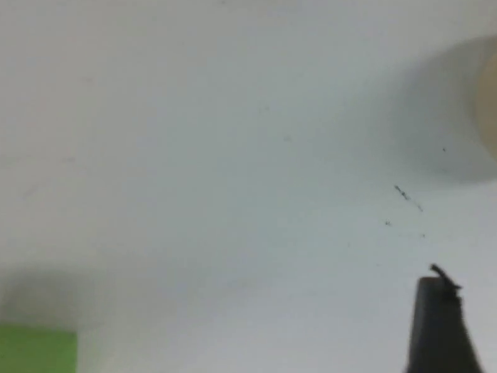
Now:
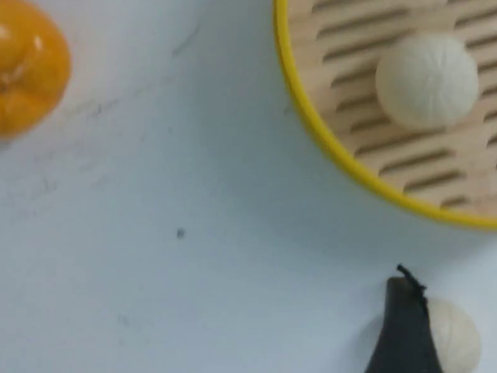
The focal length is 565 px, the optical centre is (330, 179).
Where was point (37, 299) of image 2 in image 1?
[301, 114]
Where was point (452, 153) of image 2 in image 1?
out of view
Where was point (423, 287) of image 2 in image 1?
on the gripper
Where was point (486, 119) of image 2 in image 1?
out of view
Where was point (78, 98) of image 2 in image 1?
out of view
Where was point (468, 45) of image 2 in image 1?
out of view
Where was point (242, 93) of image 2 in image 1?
out of view
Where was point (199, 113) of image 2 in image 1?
out of view
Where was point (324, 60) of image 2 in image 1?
out of view
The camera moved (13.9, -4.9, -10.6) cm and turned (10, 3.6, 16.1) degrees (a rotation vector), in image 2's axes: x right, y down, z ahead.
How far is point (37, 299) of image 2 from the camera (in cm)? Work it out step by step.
Same point in image 1: (301, 114)
Lens distortion: small
Corrected for the turn = (301, 114) rotated by (-10, -3.6, -16.1) degrees = (263, 227)
Disparity in x = 263 - 37 = 226 px
Pixels from centre = 263 - 330 = -67 px
Depth = (focal length * move right - pixels from centre * move ahead) / disparity = (565 * 13.9 - (-67) * (-10.6)) / 226 = (7853.5 - 710.2) / 226 = 7143.3 / 226 = 31.6 cm
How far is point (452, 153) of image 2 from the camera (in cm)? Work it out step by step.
Same point in image 1: out of view, so can't triangulate
Depth ~ 30.6 cm
